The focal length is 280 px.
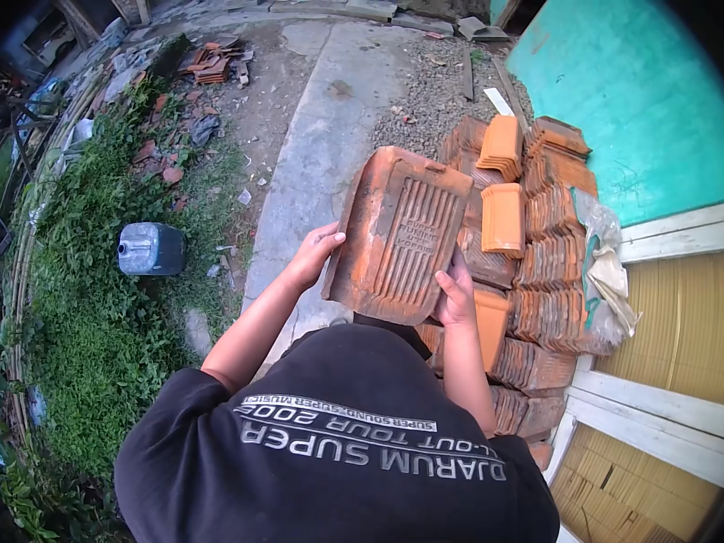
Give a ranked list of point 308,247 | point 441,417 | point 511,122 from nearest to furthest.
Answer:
point 441,417 < point 308,247 < point 511,122

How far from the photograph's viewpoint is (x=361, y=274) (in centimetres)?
47.4

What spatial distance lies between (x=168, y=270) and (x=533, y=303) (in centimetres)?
175.3

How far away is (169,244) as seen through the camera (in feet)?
3.987

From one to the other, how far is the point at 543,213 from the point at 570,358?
605mm

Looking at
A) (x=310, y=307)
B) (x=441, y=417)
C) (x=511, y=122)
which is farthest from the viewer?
(x=310, y=307)

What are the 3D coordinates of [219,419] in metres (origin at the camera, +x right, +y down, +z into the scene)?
(-0.133, 0.136, 0.207)

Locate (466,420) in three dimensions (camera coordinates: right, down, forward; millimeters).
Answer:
(126, 172, 279)

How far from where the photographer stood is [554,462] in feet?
2.532

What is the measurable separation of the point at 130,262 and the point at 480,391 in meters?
1.556

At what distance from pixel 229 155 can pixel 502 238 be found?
1.694 metres

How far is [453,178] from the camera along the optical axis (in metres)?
0.441

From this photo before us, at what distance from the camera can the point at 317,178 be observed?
1.602 meters

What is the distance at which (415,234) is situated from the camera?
0.462 m

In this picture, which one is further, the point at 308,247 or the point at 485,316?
the point at 485,316

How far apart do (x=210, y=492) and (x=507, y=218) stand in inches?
44.84

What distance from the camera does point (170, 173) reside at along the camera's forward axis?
1.468 meters

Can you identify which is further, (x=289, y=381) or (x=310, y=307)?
(x=310, y=307)

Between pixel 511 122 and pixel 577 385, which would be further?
pixel 511 122

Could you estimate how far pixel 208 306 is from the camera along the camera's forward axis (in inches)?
57.11

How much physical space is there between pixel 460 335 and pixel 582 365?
0.863m

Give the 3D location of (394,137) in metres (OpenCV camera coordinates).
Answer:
(0.208, -0.844, 1.600)

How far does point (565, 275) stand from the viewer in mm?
793
